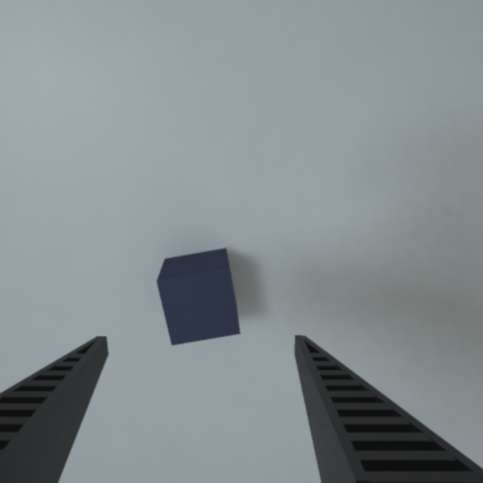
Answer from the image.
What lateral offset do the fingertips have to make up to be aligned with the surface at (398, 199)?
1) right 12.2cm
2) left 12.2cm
1) right 12.2cm
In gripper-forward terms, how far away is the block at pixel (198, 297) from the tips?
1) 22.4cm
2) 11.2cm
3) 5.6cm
2) 11.2cm
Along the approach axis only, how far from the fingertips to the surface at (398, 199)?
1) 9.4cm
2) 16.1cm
2) 16.1cm
